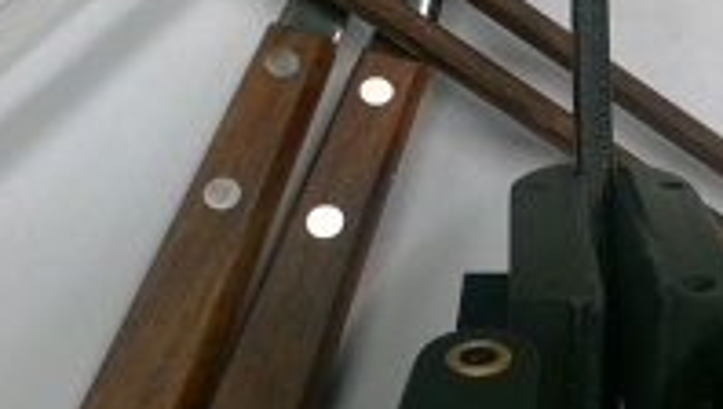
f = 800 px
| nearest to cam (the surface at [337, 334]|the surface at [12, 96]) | surface at [337, 334] |
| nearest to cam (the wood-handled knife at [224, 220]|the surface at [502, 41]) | wood-handled knife at [224, 220] |
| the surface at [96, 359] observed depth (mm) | 141 |
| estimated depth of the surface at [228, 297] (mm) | 133 |
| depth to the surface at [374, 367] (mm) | 135 |
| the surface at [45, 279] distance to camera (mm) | 148 |
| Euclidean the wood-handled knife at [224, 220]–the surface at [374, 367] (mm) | 34 |
